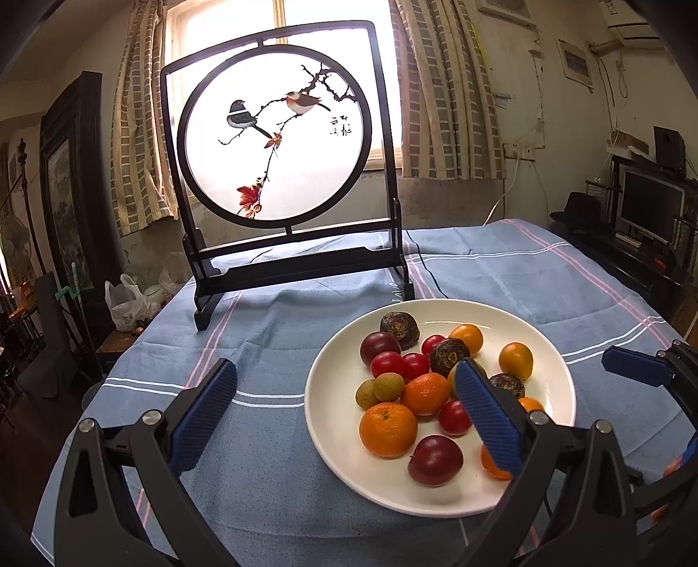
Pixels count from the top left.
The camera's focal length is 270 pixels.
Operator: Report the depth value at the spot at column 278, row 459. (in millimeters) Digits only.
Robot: 193
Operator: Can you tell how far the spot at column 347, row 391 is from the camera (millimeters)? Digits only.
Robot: 250
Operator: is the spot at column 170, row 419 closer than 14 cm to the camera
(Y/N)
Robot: Y
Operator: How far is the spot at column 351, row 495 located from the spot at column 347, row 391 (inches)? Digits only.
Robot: 4.2
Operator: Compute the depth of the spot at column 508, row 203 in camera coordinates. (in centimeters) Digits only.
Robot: 103.8
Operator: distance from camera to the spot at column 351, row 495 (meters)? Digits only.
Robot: 0.161
